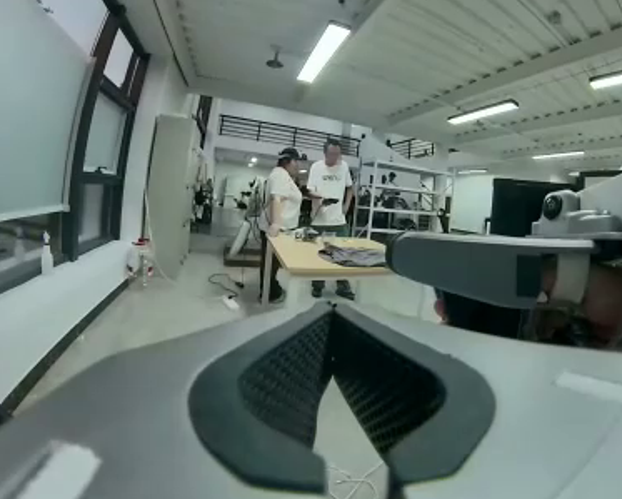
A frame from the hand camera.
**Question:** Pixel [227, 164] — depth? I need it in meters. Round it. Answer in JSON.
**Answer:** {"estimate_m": 5.2}

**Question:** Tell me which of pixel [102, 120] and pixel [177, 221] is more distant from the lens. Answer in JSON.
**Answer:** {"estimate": "pixel [177, 221]"}

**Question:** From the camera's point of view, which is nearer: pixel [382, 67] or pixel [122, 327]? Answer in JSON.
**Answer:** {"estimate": "pixel [122, 327]"}

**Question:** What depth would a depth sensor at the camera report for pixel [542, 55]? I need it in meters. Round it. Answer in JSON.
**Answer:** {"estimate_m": 1.6}

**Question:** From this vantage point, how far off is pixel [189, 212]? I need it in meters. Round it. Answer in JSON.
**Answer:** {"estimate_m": 3.3}

